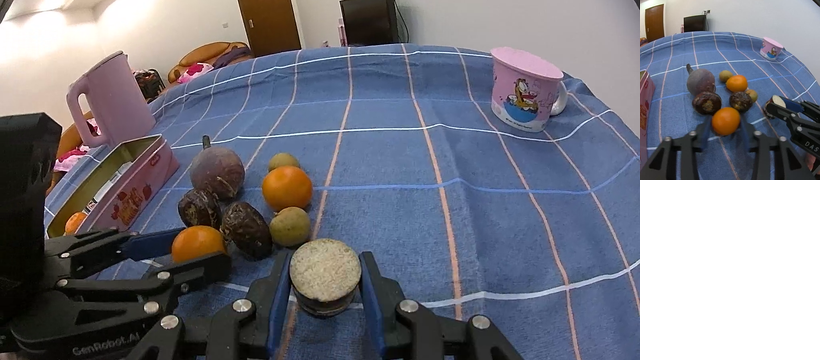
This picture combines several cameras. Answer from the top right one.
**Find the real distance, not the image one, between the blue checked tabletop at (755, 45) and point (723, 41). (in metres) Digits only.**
0.171

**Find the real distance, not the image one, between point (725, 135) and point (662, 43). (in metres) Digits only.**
0.388

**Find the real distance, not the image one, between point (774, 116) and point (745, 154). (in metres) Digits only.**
0.081

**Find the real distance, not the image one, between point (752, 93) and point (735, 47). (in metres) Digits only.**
0.279

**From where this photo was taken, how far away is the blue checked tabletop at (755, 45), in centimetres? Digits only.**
38.2

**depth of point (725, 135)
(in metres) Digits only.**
0.110

